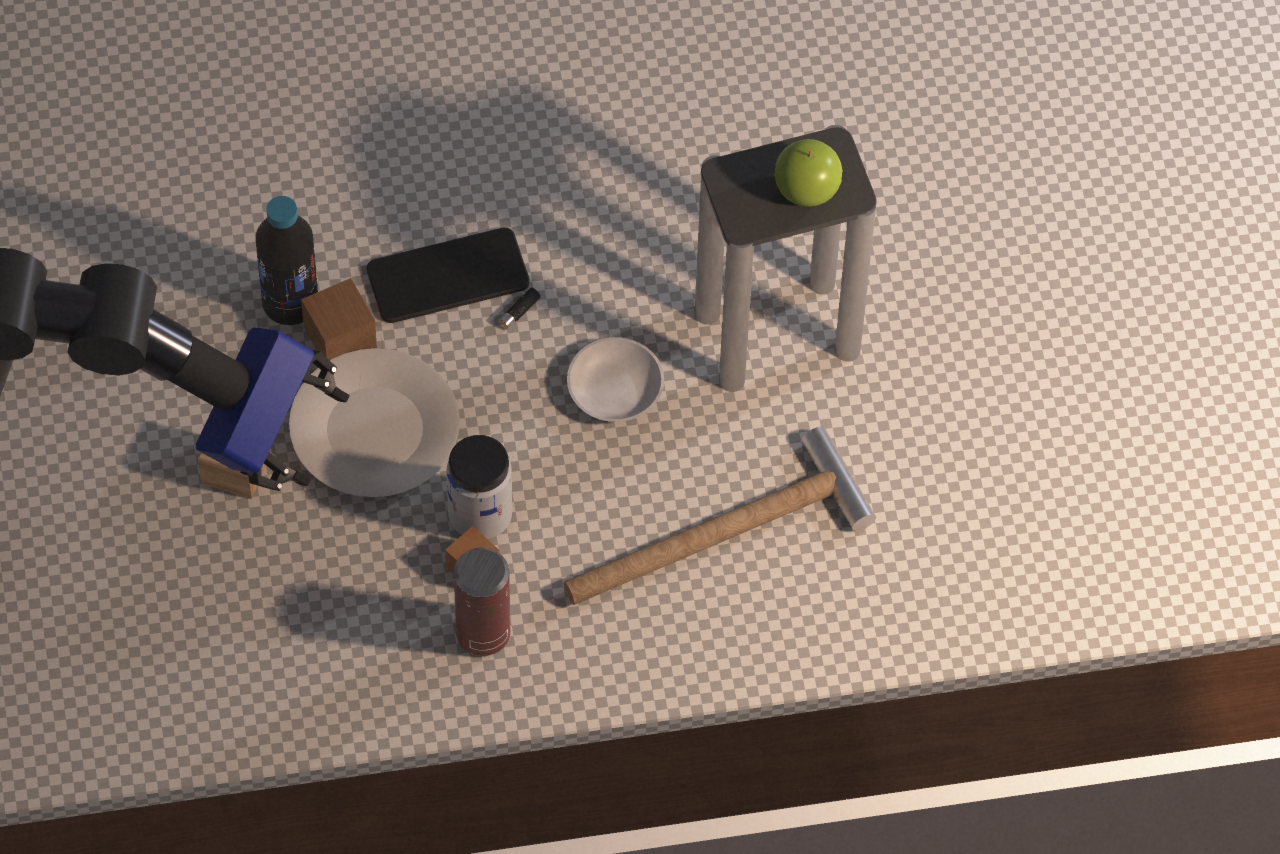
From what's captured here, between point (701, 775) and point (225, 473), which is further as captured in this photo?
point (701, 775)

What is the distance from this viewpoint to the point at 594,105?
5.084m

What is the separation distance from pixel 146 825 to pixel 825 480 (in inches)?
44.85

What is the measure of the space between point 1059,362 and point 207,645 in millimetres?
904

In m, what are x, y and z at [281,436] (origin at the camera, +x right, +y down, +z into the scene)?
(-0.357, 0.009, 4.887)

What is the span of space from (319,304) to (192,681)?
16.23 inches

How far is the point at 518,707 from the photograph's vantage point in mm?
4745

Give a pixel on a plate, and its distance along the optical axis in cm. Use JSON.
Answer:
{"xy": [376, 424], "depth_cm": 489.1}

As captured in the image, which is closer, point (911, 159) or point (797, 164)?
point (797, 164)

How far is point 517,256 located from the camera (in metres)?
4.984

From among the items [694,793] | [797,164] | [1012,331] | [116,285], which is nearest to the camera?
[116,285]

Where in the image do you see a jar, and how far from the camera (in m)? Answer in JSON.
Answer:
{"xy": [479, 486], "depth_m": 4.737}

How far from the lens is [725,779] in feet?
18.512

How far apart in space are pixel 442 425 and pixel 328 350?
137 millimetres

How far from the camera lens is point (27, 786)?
4.696m

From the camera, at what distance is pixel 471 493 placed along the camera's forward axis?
4.751 metres

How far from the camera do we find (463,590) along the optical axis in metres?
4.660

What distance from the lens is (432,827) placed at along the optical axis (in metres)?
5.608

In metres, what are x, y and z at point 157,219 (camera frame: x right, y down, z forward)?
(-0.493, -0.212, 5.009)
